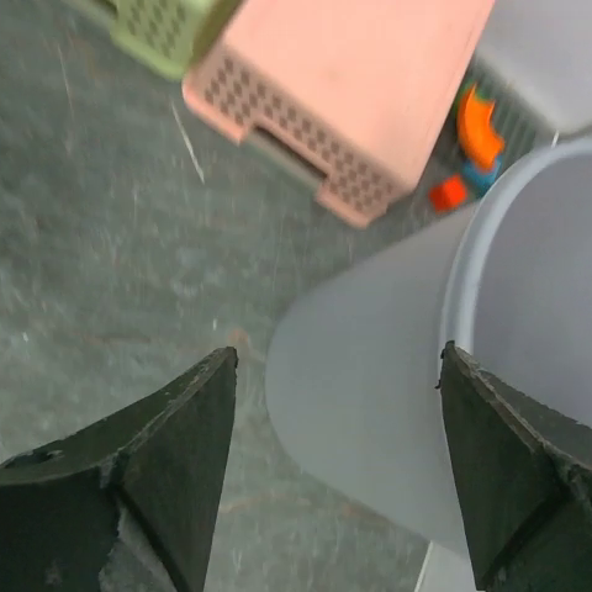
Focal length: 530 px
Would the gripper still be short of the large container at pixel 566,278 after advancing 300 mm in the direction it points? Yes or no? -> no
Would you say the large container at pixel 566,278 is left or right of the gripper? -> right
